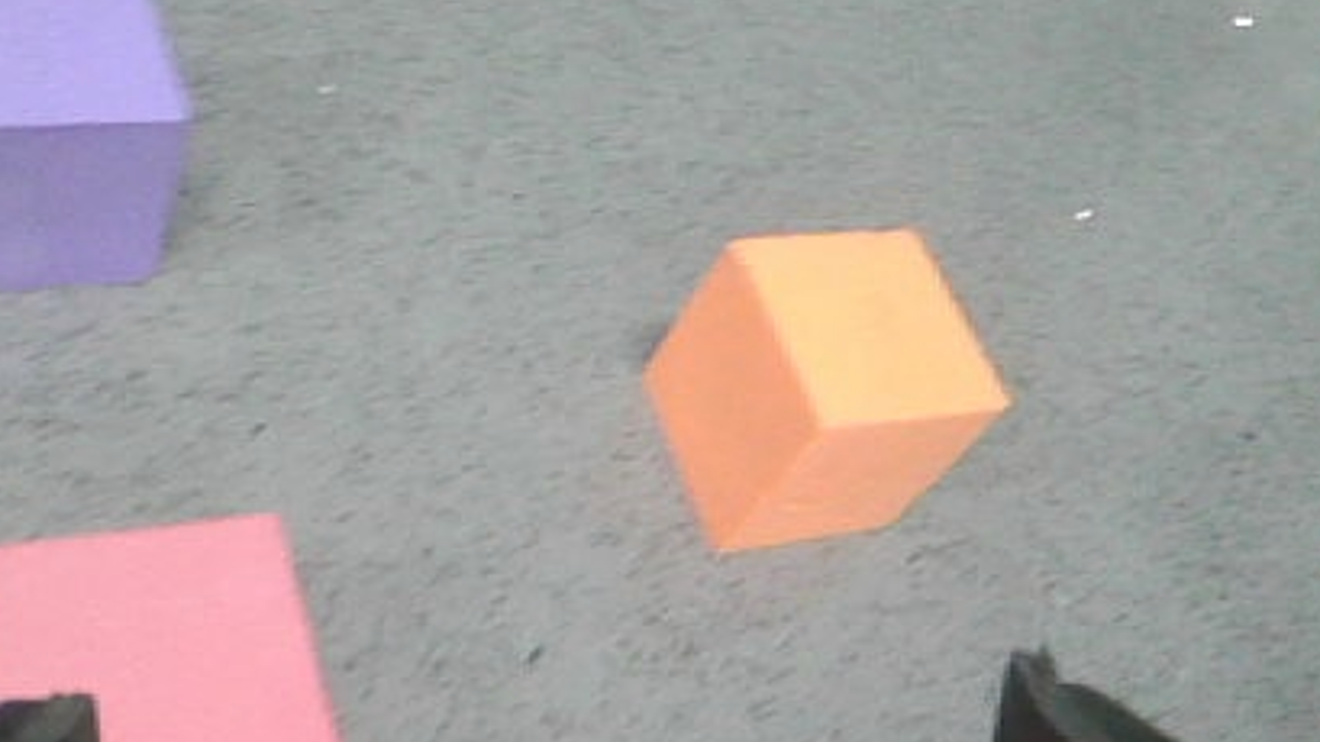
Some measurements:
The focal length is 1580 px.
Could you tell me whether the orange cube located at 821,382 would fit into a gap 2 inches wide? Write 1 for yes and 0 for no.
0
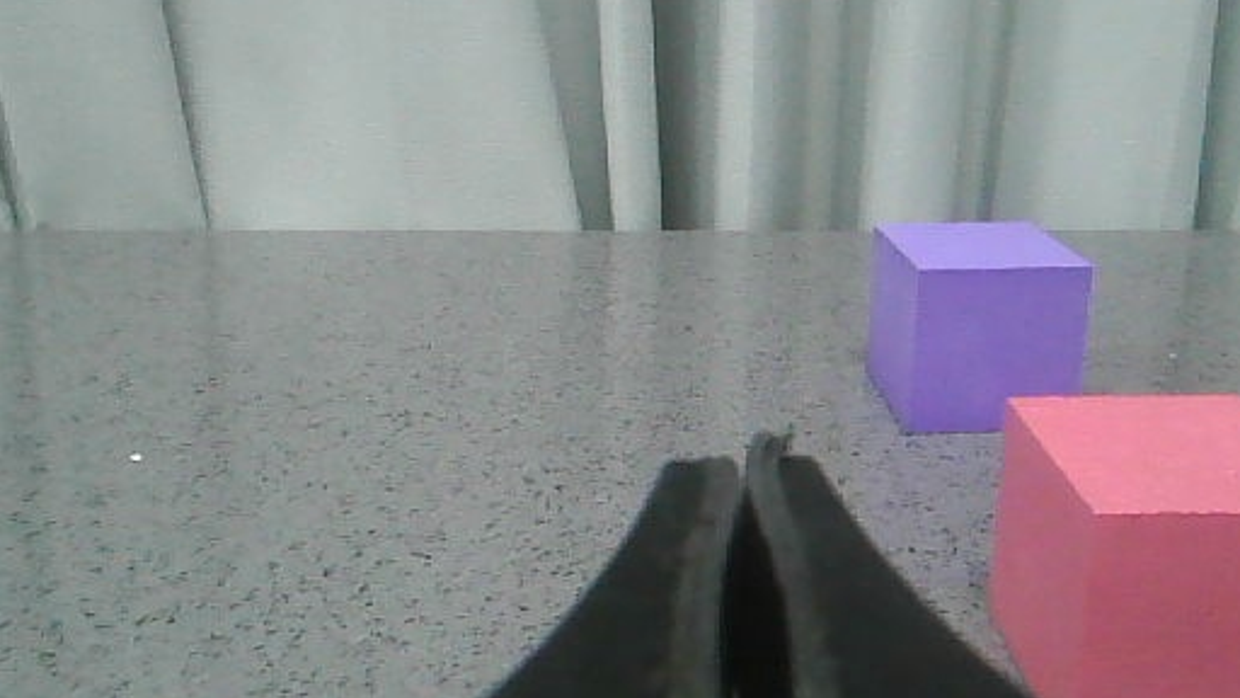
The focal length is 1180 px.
Could you tell me whether the purple cube would fit into a gap 2 inches wide? Write 1 for yes and 0 for no.
0
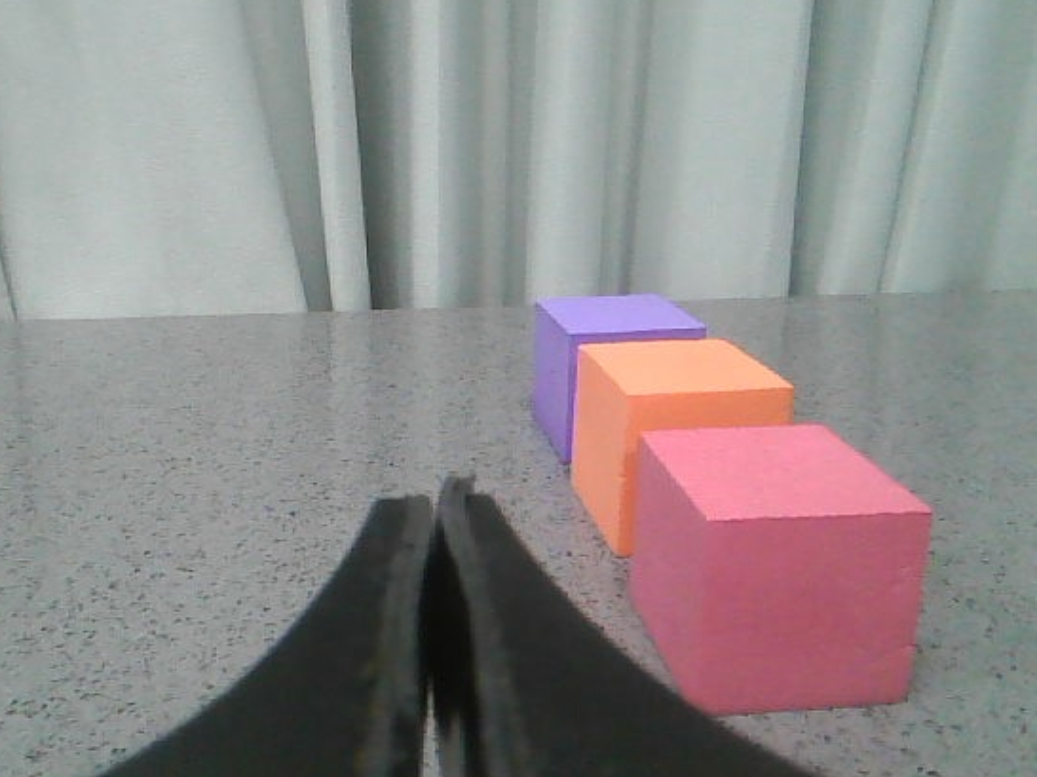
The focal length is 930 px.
Could you tell me whether the pink block would fit into a gap 2 inches wide? Write 1 for yes and 0 for no.
0
